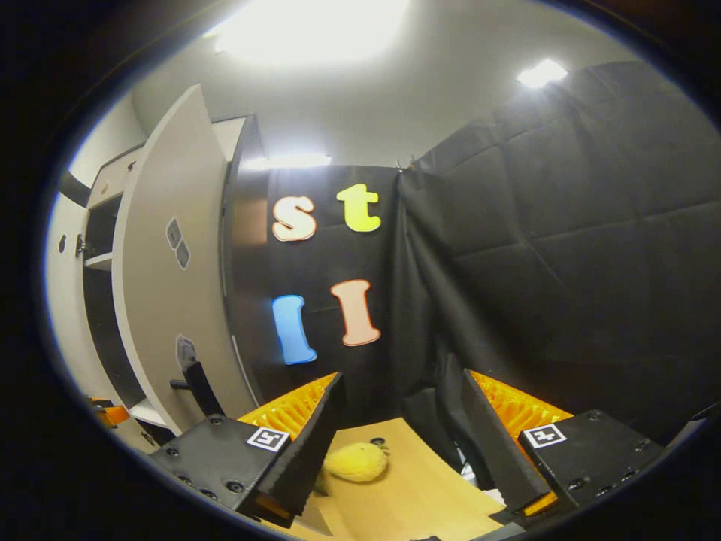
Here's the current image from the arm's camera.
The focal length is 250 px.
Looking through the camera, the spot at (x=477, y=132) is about 0.65 m away.
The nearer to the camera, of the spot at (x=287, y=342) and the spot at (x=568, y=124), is the spot at (x=568, y=124).
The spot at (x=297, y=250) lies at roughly 0.91 m from the camera.
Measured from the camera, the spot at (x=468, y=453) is 0.60 m away.
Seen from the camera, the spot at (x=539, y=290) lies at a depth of 0.46 m.
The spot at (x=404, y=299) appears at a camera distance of 1.00 m.
